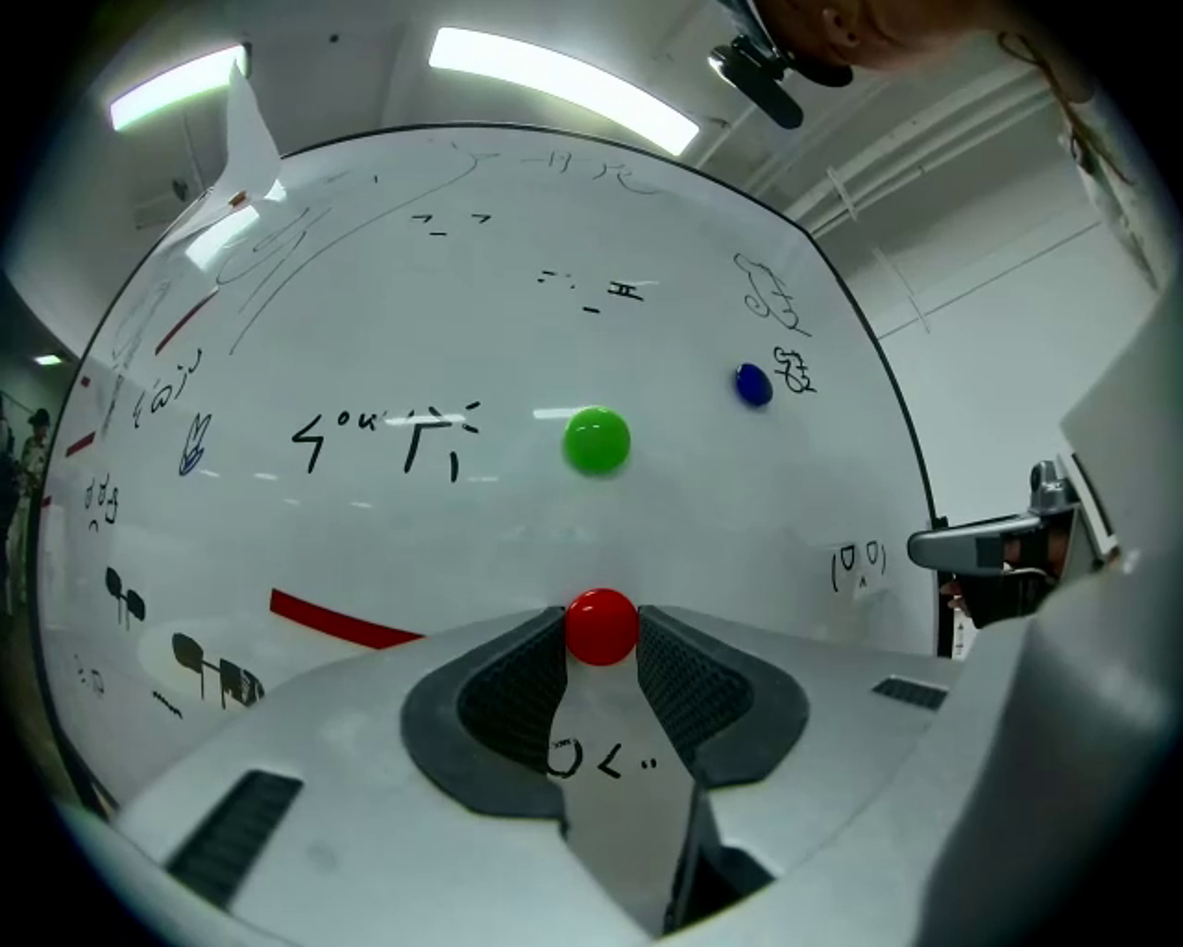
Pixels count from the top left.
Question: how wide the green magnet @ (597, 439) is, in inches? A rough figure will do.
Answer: 1 inch

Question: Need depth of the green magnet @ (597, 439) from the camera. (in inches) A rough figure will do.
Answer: 5 inches

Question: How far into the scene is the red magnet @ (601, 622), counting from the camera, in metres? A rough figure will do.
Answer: 0.11 metres

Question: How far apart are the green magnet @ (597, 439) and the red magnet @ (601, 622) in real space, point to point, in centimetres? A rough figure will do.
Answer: 8 centimetres

